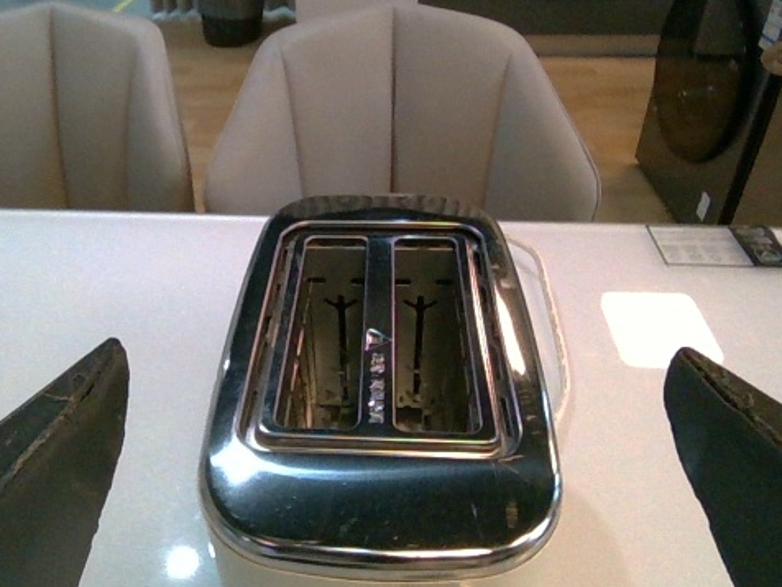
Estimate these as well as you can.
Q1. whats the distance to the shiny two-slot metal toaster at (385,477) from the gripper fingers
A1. 0.178m

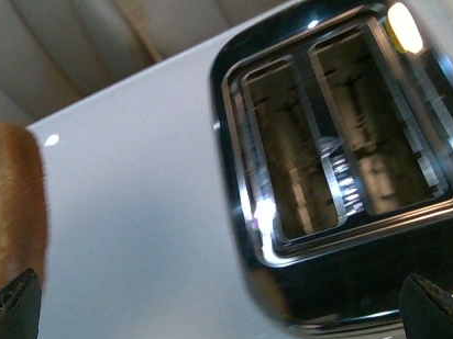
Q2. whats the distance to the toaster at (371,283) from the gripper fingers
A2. 0.152m

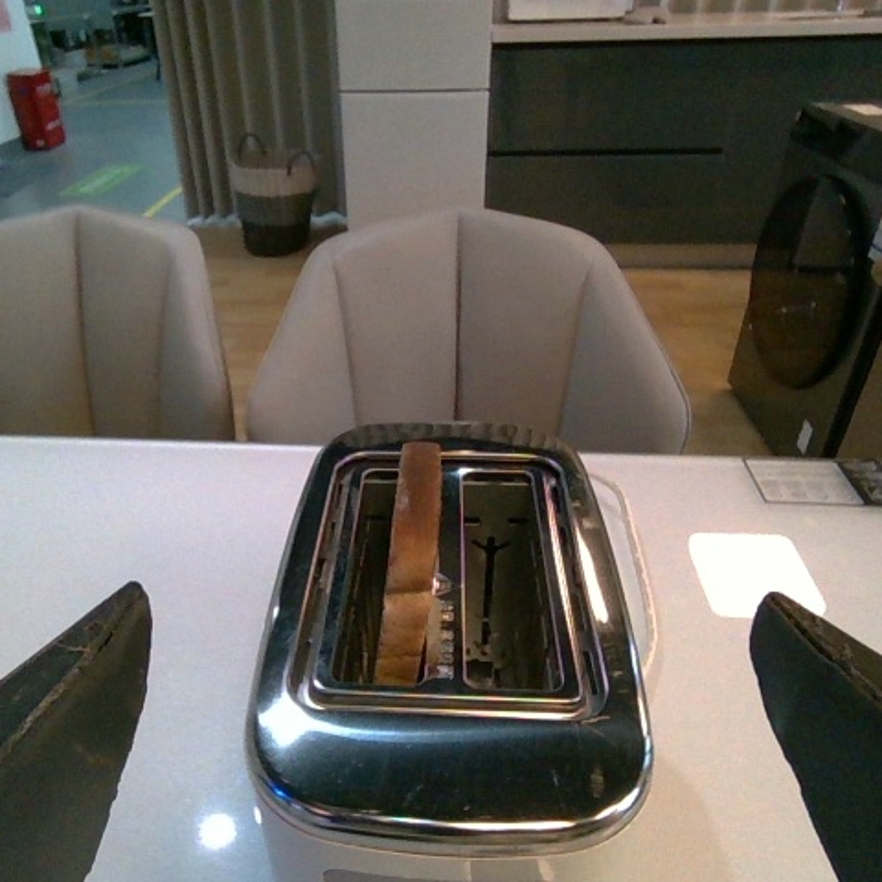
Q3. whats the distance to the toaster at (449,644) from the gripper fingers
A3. 0.201m

